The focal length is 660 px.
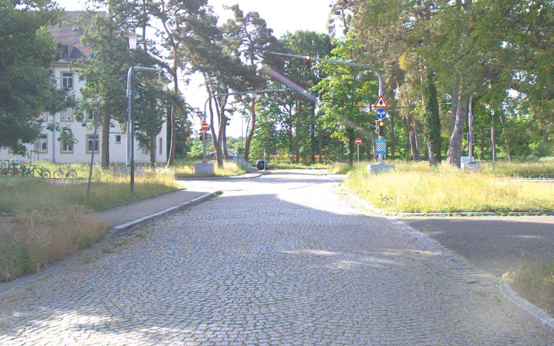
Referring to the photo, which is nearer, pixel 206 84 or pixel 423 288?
pixel 423 288

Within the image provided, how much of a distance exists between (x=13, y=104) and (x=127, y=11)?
41246 mm

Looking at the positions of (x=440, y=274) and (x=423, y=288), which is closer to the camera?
(x=423, y=288)

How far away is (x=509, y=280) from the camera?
319 inches

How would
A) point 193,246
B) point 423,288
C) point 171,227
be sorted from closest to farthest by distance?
point 423,288 → point 193,246 → point 171,227

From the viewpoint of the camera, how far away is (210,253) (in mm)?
10783

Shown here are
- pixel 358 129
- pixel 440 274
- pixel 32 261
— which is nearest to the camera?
pixel 440 274

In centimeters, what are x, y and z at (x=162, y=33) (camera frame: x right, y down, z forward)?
(-935, -1092, 5504)

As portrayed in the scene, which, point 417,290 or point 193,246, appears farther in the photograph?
point 193,246

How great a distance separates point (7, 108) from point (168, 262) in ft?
17.9

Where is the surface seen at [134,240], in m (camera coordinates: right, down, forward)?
(-2.74, 1.24, 13.03)

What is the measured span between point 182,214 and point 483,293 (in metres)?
12.5

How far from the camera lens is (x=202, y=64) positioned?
56822 mm

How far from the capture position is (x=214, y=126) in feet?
204

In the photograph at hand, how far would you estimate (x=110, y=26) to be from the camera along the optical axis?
53.6 m

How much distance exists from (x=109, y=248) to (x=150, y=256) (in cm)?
140

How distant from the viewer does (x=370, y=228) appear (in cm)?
1456

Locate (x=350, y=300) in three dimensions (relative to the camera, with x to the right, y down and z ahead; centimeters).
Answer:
(80, 131, 718)

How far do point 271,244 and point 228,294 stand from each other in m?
4.17

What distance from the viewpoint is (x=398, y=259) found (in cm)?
1016

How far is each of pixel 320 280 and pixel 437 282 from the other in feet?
4.95

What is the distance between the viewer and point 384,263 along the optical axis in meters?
9.81

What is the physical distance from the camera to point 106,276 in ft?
30.3
